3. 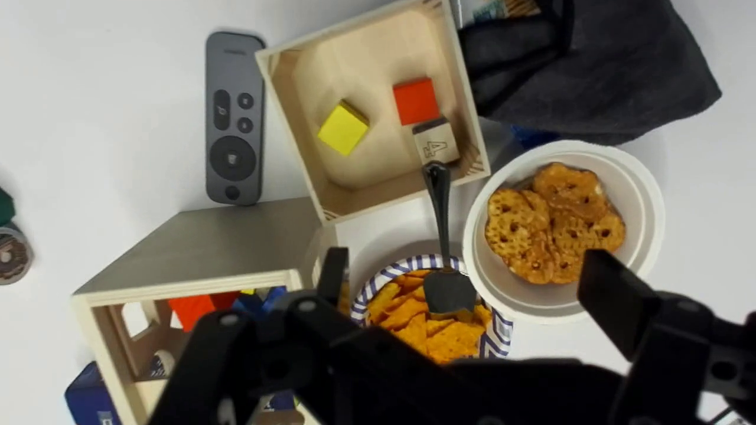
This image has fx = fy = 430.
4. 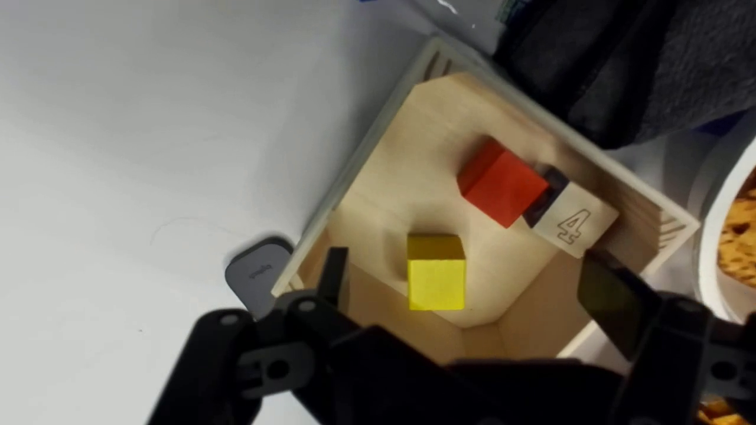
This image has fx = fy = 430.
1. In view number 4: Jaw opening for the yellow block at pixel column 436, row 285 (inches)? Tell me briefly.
roughly 1 inch
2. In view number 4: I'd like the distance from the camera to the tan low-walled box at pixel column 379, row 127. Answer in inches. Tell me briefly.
Approximately 7 inches.
